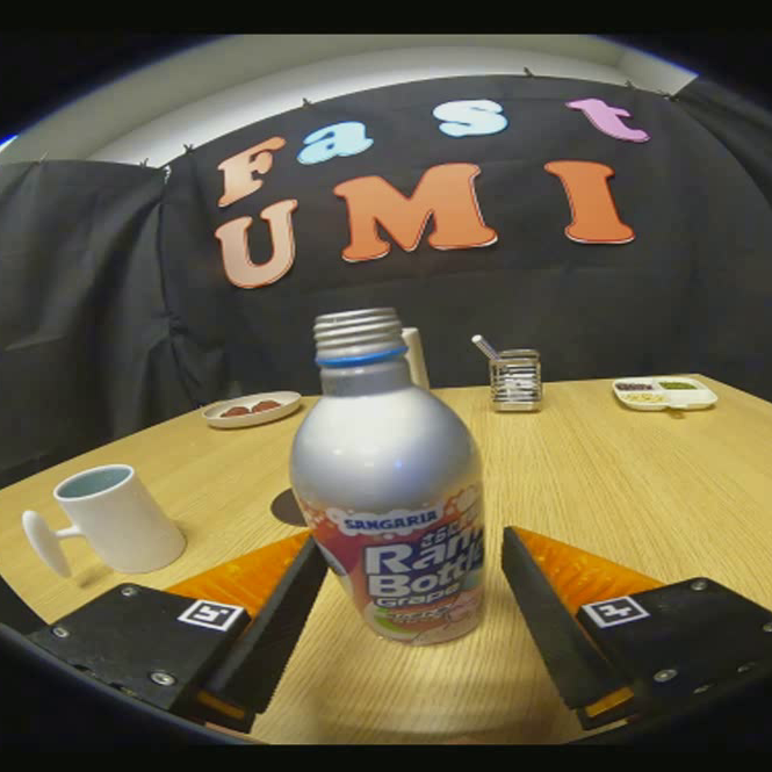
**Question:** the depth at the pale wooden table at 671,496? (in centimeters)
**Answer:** around 24.8cm

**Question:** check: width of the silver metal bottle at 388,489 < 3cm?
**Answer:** nope

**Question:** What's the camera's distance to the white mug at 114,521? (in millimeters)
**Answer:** around 207mm

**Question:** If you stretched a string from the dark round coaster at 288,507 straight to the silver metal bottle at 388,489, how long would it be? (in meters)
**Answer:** around 0.269m

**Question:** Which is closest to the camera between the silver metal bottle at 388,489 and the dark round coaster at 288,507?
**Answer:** the silver metal bottle

